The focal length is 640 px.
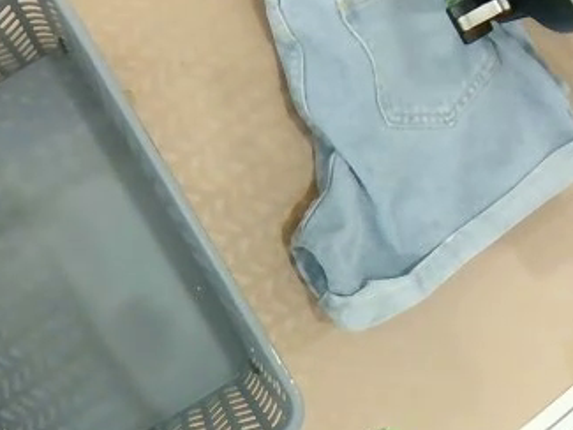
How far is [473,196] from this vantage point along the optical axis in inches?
19.10

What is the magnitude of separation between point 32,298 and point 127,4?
23.0 cm

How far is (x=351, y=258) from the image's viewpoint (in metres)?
0.441

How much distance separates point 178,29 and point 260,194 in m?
0.137

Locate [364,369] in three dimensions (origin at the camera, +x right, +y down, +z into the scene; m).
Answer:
(0.063, 0.120, 0.489)

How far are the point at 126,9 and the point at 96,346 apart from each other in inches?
9.91

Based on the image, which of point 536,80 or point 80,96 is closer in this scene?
point 80,96

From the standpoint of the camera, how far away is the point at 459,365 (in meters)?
0.506

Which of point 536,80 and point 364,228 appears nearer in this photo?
point 364,228

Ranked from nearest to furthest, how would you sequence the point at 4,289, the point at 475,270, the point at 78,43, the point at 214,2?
the point at 78,43 → the point at 4,289 → the point at 214,2 → the point at 475,270

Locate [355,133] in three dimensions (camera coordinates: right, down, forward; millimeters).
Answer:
(50, -58, 451)

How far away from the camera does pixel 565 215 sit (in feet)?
1.713

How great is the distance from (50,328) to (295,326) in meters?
0.183

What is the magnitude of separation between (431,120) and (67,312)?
0.307m

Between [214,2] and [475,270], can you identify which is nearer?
[214,2]

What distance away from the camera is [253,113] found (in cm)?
46.7

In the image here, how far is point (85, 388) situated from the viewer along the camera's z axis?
1.453 feet

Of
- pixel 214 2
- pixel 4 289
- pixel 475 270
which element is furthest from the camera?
pixel 475 270

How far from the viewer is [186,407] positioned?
1.502 ft

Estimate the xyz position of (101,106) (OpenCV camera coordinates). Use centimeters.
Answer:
(-13.1, -7.9, 44.0)

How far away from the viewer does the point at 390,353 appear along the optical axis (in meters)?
0.493

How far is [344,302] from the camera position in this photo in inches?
17.05

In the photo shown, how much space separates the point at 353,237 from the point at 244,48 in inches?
6.31
